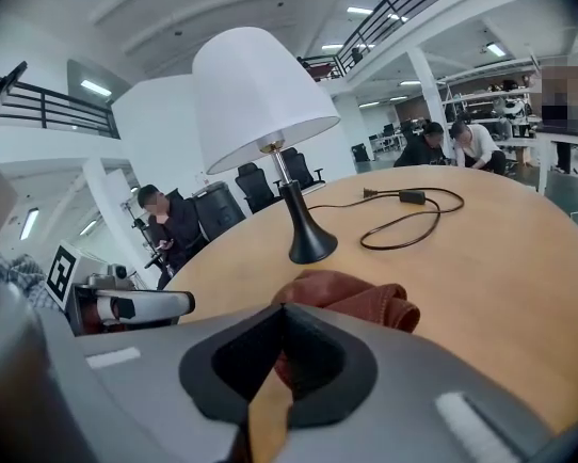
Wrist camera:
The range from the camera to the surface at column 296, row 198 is 26cm.
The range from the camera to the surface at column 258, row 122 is 13cm.
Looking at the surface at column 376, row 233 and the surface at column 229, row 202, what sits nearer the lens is the surface at column 376, row 233.
